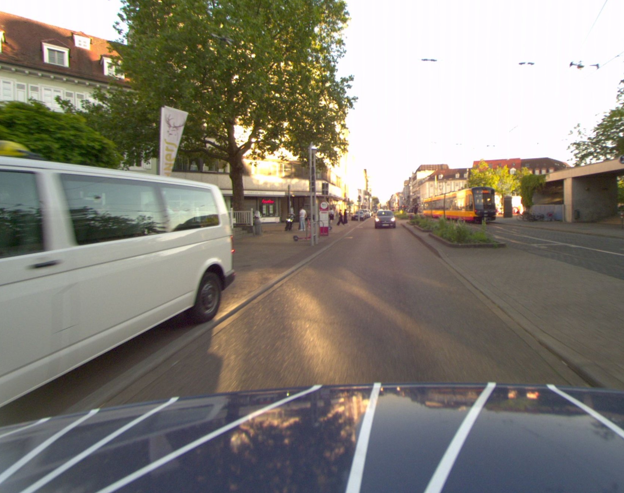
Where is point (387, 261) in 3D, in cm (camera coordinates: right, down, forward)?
(242, 48, 1033)

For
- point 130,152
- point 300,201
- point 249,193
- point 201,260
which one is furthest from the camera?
point 300,201

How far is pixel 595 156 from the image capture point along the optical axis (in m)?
27.8

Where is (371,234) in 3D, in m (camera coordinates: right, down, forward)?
(3.92, -0.74, 21.25)

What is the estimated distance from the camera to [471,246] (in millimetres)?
11144

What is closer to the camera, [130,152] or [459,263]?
[459,263]

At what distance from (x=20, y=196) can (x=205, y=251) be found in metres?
2.27

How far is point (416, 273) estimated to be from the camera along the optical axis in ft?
27.3

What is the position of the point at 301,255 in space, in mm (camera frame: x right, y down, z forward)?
(-238, 291, 12693)

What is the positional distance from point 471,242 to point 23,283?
11326 millimetres

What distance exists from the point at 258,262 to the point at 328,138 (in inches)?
479

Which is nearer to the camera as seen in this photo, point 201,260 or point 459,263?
point 201,260

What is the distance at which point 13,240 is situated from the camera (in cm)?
287

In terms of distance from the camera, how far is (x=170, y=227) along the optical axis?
4.18 m

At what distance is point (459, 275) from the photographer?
766 cm

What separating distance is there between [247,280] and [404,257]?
5300 mm

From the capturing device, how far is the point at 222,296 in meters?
5.43

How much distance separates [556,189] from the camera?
106 feet

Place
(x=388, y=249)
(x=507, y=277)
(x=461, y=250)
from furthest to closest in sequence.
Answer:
(x=388, y=249), (x=461, y=250), (x=507, y=277)

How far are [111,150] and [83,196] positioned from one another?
7.54m

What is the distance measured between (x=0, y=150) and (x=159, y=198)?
6253 mm

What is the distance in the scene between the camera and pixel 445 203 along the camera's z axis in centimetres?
3996

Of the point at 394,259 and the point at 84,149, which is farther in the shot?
the point at 394,259
